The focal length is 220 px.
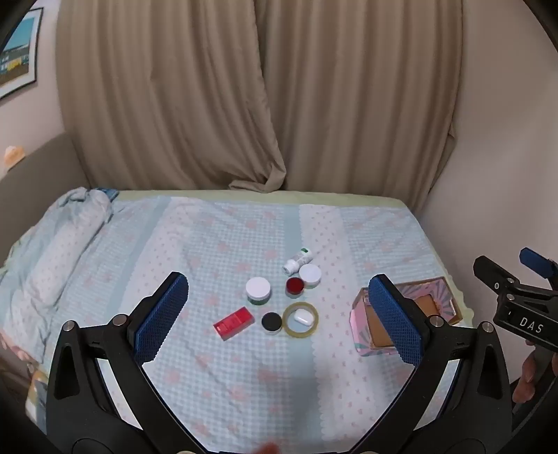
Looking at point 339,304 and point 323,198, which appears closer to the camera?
point 339,304

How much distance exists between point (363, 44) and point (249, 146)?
2.160 feet

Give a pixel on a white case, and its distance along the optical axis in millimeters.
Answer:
[302,318], 550 millimeters

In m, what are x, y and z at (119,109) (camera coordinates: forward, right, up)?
(0.712, -0.746, 0.509)

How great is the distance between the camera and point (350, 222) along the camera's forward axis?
0.878 m

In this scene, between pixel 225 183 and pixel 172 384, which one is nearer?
pixel 172 384

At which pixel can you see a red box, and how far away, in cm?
[233, 322], 50.2 cm

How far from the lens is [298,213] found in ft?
2.997

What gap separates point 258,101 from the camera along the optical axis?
2.337 ft

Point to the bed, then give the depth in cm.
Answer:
[243,376], 40.9 cm

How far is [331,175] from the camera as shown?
99.7cm

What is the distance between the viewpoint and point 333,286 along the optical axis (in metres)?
0.641

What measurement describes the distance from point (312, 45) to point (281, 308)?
0.929m

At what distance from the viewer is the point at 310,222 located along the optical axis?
87.1 centimetres

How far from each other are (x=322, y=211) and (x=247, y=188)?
14.54 inches

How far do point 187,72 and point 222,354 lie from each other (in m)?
0.972

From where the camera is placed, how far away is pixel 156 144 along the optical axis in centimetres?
84.2

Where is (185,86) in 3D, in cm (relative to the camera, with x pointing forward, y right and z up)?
(70.7, -38.2, 54.0)

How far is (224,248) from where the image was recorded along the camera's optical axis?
2.445 feet
